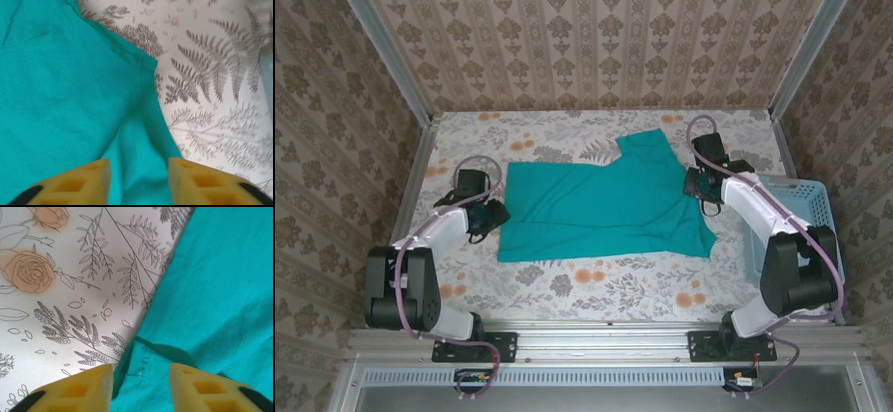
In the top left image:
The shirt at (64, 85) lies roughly 6.0 in from the fingertips.
